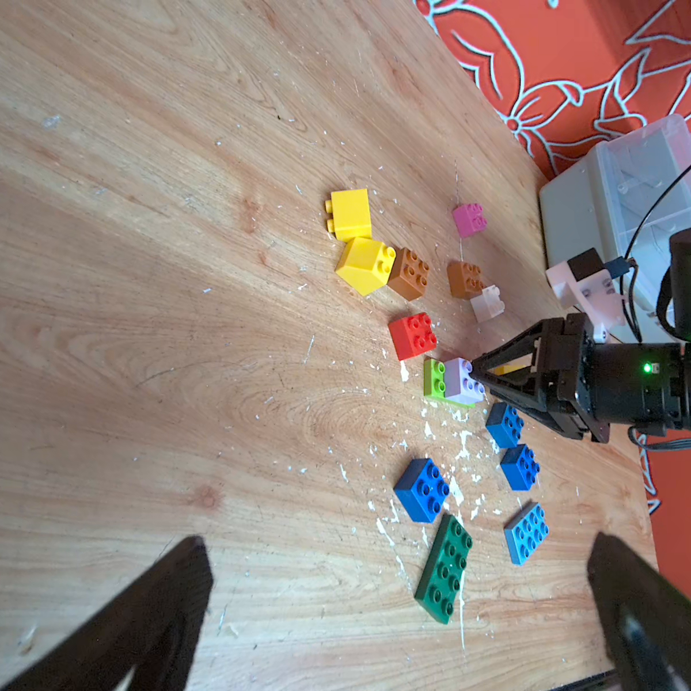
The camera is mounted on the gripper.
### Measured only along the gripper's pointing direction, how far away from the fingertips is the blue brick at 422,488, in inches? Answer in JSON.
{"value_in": 5.9}

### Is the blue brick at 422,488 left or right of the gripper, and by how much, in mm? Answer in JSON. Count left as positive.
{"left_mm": -21}

